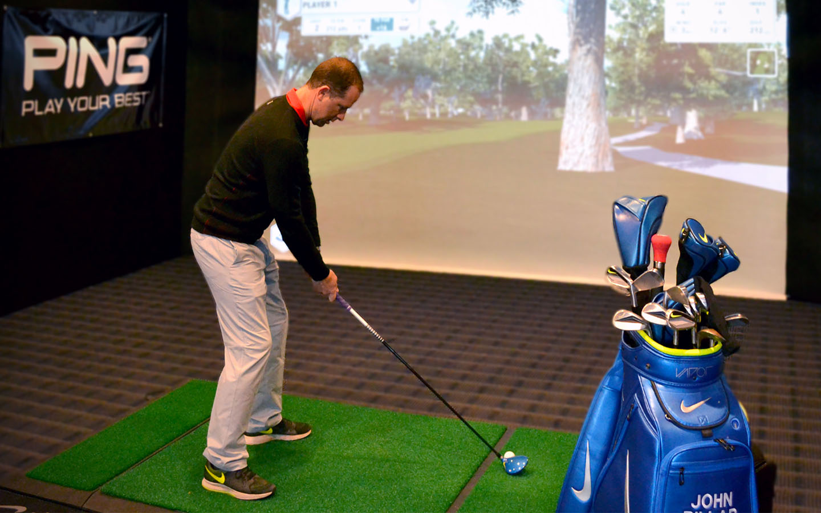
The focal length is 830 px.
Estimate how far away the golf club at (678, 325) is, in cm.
194.2
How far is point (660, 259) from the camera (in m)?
2.11
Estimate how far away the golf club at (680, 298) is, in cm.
196.0
